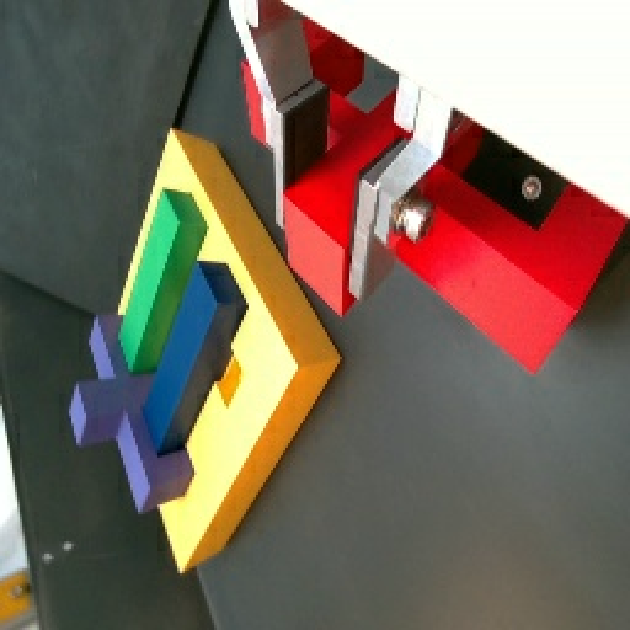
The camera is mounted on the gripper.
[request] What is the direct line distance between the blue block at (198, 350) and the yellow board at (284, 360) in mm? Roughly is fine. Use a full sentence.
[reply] A straight line from the blue block at (198, 350) to the yellow board at (284, 360) would be 72 mm long.
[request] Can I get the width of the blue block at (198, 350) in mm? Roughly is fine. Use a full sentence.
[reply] The true width of the blue block at (198, 350) is 50 mm.
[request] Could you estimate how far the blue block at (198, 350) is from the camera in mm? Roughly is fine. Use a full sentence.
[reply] From the viewpoint of this photo, the blue block at (198, 350) is 296 mm away.
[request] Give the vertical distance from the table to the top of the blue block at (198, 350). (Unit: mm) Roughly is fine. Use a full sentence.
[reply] Measured up from the table, the highest point of the blue block at (198, 350) is at 81 mm.
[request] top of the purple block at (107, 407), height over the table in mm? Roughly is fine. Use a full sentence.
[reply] Measured up from the table, the highest point of the purple block at (107, 407) is at 128 mm.
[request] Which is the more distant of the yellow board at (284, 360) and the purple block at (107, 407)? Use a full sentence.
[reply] Between the yellow board at (284, 360) and the purple block at (107, 407), the one lying at greater depth is the purple block.
